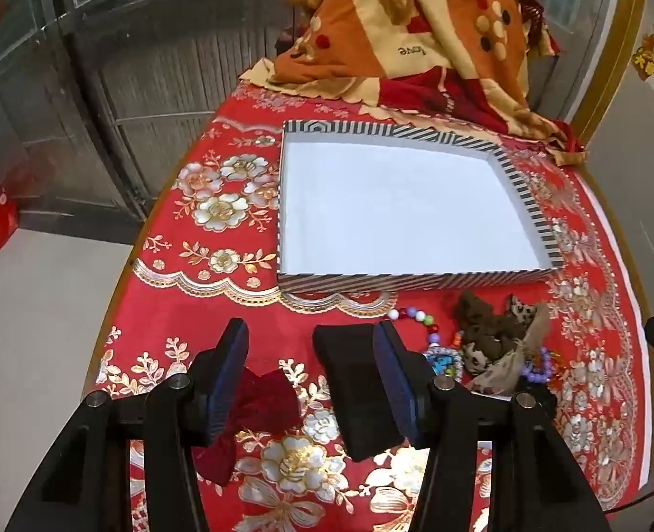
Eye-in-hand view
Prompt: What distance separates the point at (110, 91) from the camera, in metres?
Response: About 0.668 metres from the camera.

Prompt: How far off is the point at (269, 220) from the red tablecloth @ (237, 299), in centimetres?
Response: Around 9.5 centimetres, point to point.

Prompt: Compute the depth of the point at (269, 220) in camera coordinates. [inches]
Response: About 11.9 inches from the camera.

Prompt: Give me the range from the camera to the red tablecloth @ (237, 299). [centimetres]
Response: Roughly 25.4 centimetres.

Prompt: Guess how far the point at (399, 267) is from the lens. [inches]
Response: Maybe 11.2 inches.

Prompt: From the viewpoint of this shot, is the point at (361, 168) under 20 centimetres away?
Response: No.

